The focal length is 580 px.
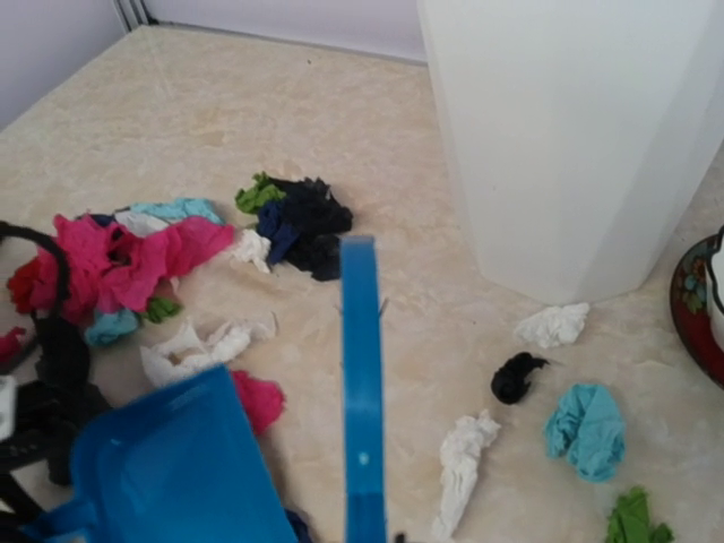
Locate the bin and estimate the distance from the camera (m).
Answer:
[566, 136], 0.272 m

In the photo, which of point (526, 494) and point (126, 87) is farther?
point (126, 87)

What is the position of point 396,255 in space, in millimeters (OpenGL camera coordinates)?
(31, 13, -448)

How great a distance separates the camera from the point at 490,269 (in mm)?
408

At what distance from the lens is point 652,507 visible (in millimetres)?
297

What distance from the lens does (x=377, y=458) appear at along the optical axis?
106 millimetres

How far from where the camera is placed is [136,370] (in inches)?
16.22

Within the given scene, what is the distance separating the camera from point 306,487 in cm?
33.9

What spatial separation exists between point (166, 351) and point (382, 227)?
0.640 feet

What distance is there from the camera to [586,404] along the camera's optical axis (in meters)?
0.337

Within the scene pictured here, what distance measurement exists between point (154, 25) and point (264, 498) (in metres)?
0.754

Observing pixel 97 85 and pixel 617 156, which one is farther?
pixel 97 85

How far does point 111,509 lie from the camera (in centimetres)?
33.5

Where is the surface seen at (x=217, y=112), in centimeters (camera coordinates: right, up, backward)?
(-15.4, 17.6, -61.7)

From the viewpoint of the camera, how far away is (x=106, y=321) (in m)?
0.425

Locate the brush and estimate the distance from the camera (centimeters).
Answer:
[362, 396], 10.7 centimeters

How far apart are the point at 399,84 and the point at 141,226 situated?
0.305 meters

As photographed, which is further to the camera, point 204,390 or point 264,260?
point 264,260

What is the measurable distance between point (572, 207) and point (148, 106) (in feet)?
1.736
